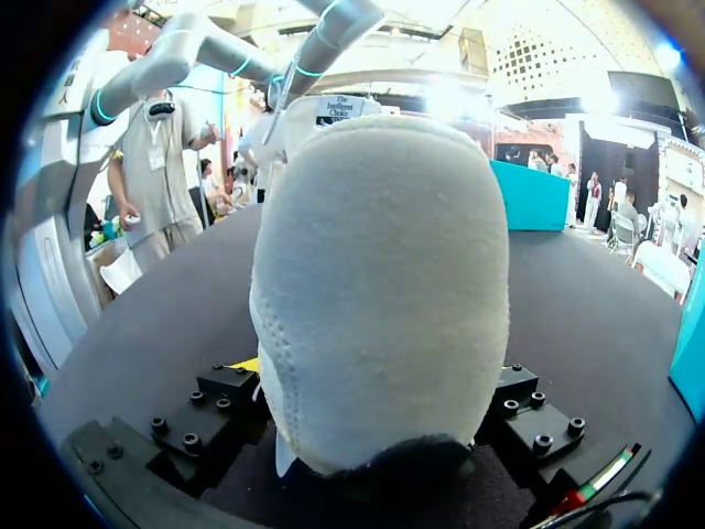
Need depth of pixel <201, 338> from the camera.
About 0.152 metres.
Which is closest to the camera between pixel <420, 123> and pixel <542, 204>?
Pixel <420, 123>.
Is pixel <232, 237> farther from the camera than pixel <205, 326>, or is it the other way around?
Pixel <232, 237>.
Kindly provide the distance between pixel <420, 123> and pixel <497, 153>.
About 6.302 metres.
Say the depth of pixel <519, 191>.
About 0.380 metres.
